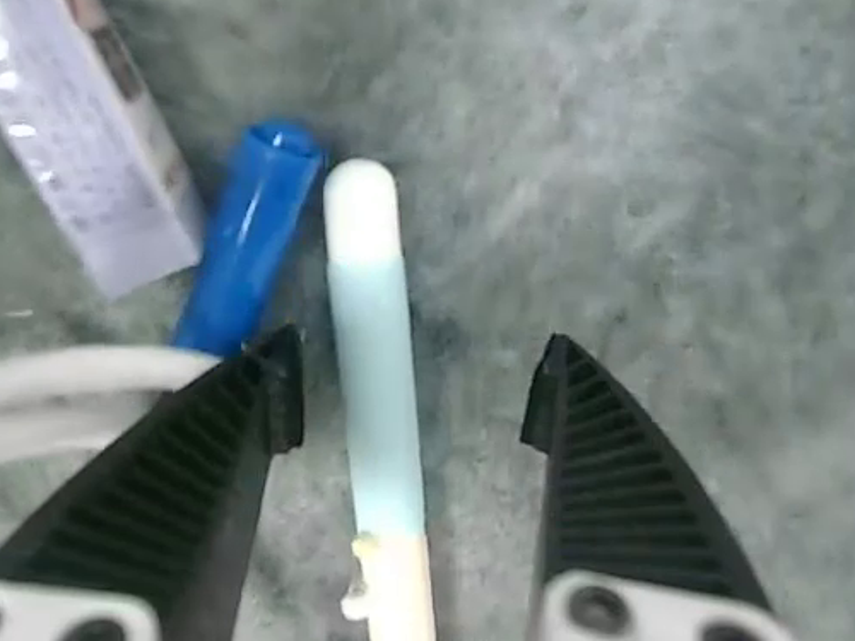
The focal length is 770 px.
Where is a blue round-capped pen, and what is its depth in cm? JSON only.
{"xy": [243, 240], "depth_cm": 11.3}
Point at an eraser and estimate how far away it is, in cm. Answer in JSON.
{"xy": [43, 79], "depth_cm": 10.0}
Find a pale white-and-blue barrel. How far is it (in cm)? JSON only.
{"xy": [368, 317], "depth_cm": 11.9}
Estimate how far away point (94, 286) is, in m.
0.126
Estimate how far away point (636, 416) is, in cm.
10.6
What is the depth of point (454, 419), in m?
0.136
